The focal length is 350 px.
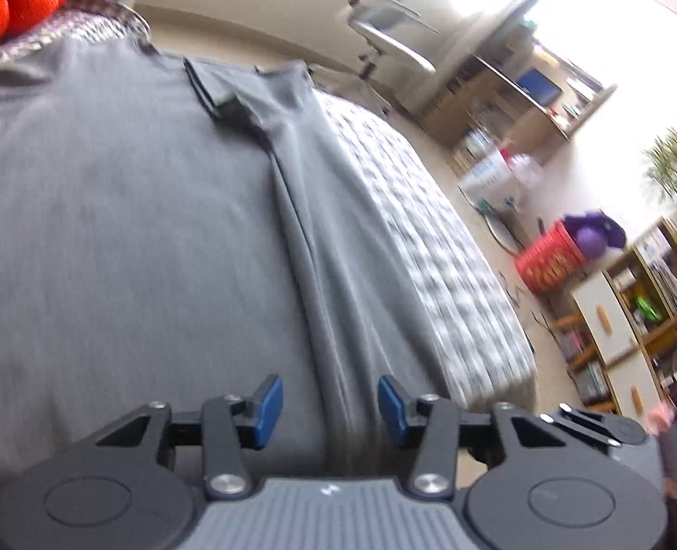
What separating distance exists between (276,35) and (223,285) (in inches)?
88.42

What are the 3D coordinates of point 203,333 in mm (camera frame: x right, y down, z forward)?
(-67, 28, 162)

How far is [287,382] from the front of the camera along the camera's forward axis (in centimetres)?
17.2

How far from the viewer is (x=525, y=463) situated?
0.203 ft

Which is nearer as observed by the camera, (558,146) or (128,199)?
(128,199)

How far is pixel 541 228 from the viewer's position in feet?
5.752

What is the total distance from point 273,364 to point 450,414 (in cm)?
10.7

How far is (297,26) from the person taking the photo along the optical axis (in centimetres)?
177.5

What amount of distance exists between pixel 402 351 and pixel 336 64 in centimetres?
236.6

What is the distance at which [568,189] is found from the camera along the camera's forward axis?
1621 millimetres

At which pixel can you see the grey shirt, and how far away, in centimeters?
(117,234), 16.2 centimeters

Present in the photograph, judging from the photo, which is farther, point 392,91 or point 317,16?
point 392,91

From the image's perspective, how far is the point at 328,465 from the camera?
6.45 inches

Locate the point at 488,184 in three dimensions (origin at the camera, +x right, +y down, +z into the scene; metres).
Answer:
(0.827, -0.512, 1.750)

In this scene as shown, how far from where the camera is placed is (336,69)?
208.5 cm

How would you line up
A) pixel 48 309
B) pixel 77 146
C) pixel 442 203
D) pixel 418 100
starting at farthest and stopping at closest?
pixel 418 100
pixel 442 203
pixel 77 146
pixel 48 309

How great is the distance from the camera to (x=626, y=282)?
3.792ft

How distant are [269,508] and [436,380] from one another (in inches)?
7.90
